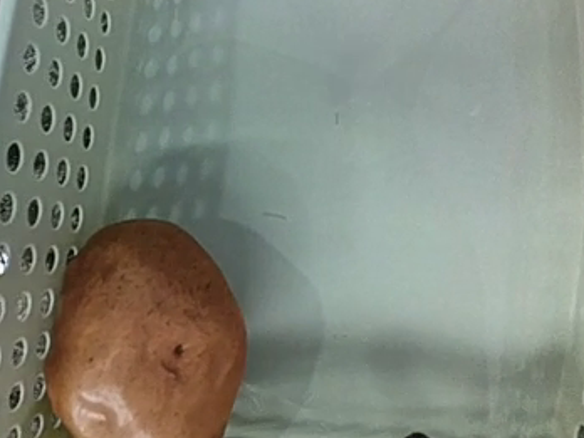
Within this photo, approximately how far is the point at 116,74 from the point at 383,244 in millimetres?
121

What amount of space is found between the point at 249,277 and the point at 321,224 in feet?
0.108

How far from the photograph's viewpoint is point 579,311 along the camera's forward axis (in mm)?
204

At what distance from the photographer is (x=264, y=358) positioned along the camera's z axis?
21.0cm

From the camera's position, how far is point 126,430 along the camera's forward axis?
0.156 meters

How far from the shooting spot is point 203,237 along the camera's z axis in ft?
0.696

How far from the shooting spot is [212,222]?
21.2 cm

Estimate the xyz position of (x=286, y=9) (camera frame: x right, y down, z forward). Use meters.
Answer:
(-0.001, -0.082, 0.216)

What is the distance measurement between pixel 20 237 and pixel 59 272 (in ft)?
0.098

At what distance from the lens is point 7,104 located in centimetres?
14.1

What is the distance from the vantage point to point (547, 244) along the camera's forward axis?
0.684ft

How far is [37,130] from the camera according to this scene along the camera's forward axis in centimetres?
15.7

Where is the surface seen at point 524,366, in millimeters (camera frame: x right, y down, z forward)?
(91, 57, 206)

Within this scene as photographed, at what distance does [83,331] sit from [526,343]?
0.159 metres

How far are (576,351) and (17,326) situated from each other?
0.199m

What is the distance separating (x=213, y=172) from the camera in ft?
0.701

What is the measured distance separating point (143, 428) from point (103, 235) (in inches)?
2.49

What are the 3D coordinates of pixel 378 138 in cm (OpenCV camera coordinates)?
(3.3, -3.0, 21.2)
